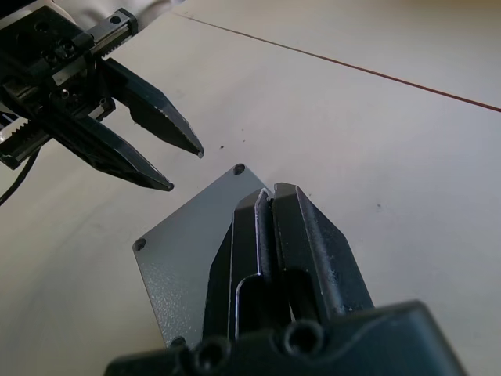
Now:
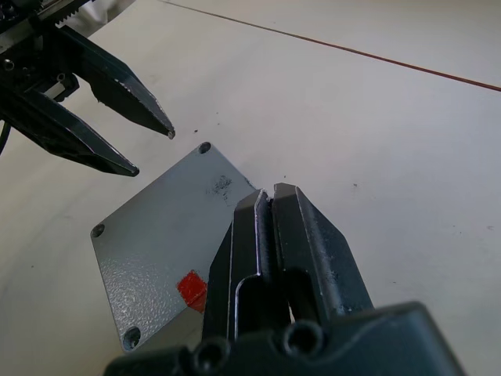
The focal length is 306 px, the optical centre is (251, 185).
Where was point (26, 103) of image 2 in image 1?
[84, 127]
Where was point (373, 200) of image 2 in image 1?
[394, 219]
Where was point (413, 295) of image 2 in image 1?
hidden
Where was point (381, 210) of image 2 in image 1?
[402, 228]
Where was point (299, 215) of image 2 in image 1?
on the gripper
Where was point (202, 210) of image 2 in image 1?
hidden
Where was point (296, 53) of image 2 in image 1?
[318, 74]
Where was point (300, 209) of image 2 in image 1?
on the gripper
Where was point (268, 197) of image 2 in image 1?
on the gripper
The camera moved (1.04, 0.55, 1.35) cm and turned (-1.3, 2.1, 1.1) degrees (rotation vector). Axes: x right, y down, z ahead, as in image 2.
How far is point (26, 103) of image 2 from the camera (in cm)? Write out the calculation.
Same point in image 1: (84, 127)
Lens distortion: too large to triangulate
Depth: about 13.1 cm
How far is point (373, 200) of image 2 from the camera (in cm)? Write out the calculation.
Same point in image 1: (394, 219)
Lens distortion: small
Without the rotation = (394, 219) rotated by (1.3, -2.1, -1.1) degrees = (381, 209)
Disparity in y = 209 - 200 = 9 px, too small to triangulate
Depth: about 16.3 cm
